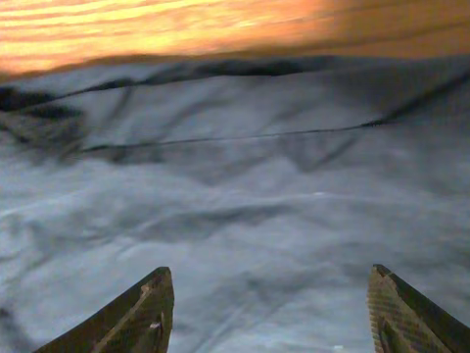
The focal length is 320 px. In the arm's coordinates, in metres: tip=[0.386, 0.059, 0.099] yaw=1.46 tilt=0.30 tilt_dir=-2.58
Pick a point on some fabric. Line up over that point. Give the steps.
Fabric: at (281, 186)
Where the gripper would land: (301, 196)
Error right in the picture ≈ -0.013 m
Error up in the picture ≈ 0.007 m
Picture right, in the arm's axes = (cos(yaw), sin(yaw)) = (cos(1.46), sin(1.46)) = (0.111, 0.994)
Picture up, in the arm's axes = (-sin(yaw), cos(yaw)) = (-0.994, 0.111)
Move = error right × picture right + error up × picture up = -0.013 × (0.111, 0.994) + 0.007 × (-0.994, 0.111) = (-0.008, -0.012) m
Goal = tip + move = (0.386, 0.059) + (-0.008, -0.012) = (0.378, 0.047) m
Distance to move = √((-0.008)² + (-0.012)²) = 0.014 m
Lined up before moving (within 0.02 m)? 0.014 < 0.02, so yes
